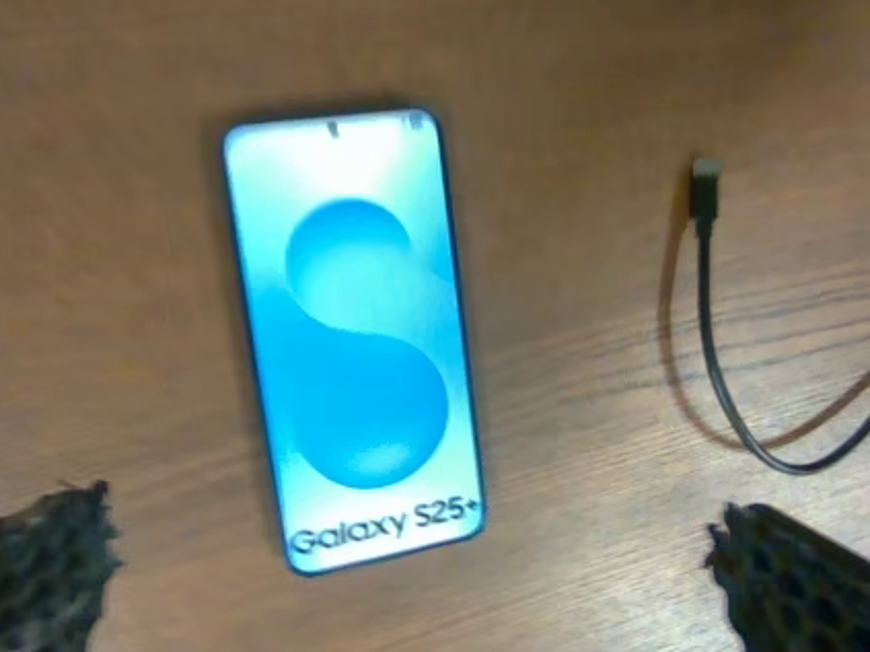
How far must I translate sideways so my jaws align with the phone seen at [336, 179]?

0.030 m to the left

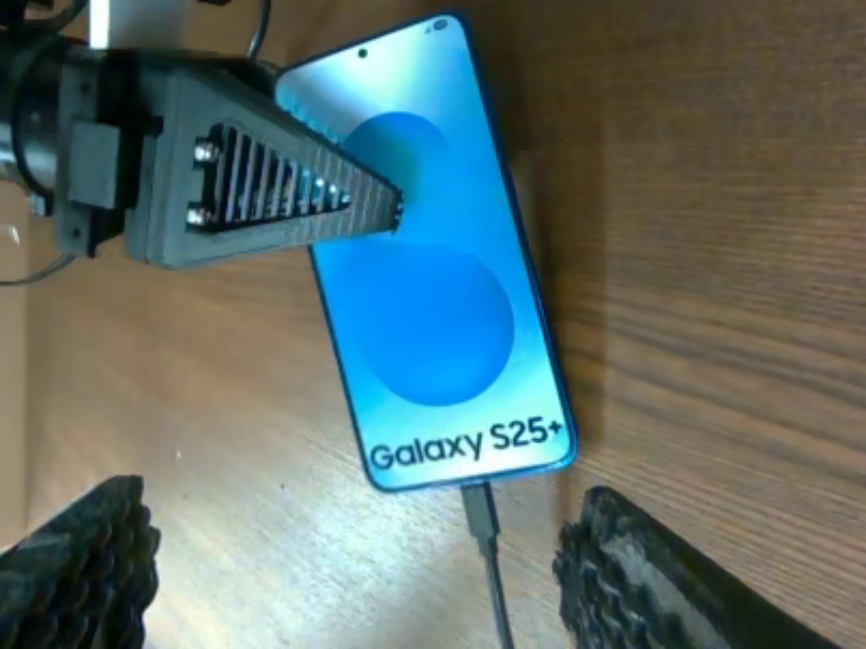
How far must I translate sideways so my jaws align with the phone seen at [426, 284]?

0.020 m to the right

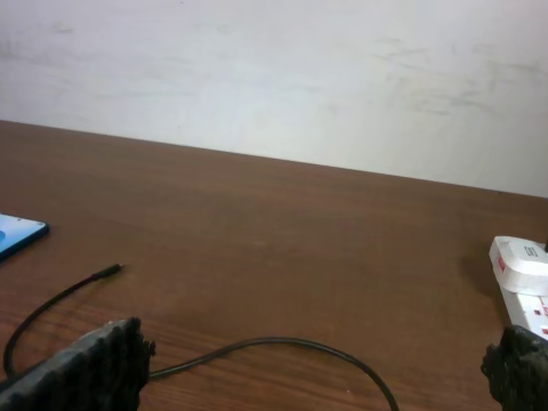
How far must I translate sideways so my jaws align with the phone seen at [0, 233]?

0.343 m to the left

